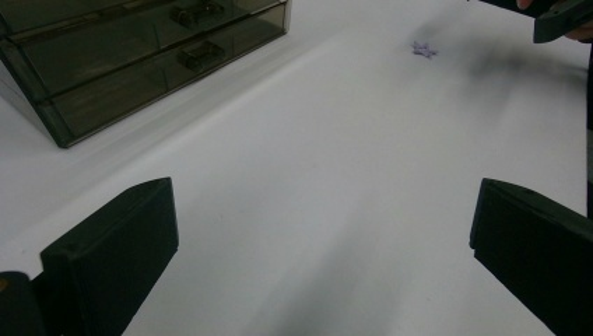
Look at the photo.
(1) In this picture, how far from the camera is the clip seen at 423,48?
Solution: 13.6 inches.
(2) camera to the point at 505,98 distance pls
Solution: 11.8 inches.
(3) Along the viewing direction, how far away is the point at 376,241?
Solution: 7.1 inches.
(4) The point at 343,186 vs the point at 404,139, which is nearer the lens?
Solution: The point at 343,186.
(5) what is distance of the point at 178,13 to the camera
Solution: 8.1 inches.
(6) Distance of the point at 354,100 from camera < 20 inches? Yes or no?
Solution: Yes.
